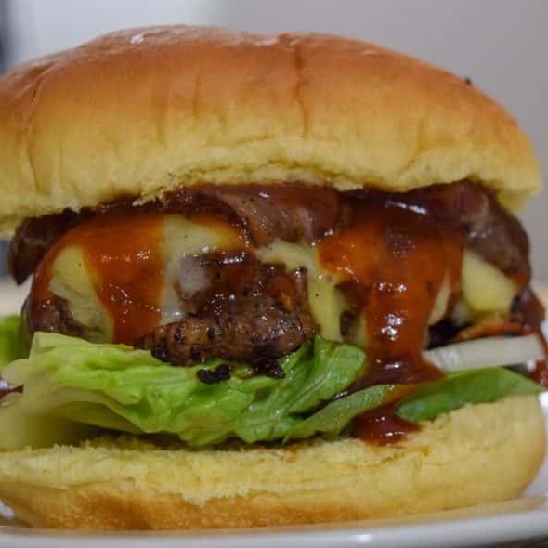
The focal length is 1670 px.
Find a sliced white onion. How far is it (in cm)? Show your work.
Pixel: (487, 353)
Edge pixels: (426, 358), (541, 347)
Size in the image = √((541 − 426)² + (358 − 347)²) = 116 px
Physical size ≈ 2.3 cm
Distance from the camera = focal length × physical size / size in the image = 1670 × 2.3 / 116 = 33.1 cm
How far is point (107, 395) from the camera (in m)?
0.29
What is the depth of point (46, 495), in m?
0.29
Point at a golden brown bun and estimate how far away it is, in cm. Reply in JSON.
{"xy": [253, 476], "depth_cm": 29.3}
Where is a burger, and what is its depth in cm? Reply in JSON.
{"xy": [246, 288], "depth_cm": 30.4}
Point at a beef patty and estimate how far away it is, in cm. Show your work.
Pixel: (270, 291)
Edge pixels: (19, 280), (526, 241)
Size in the image = √((526 − 19)² + (280 − 241)²) = 508 px
Physical size ≈ 9.2 cm
Distance from the camera = focal length × physical size / size in the image = 1670 × 9.2 / 508 = 30.2 cm
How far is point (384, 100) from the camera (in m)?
0.31
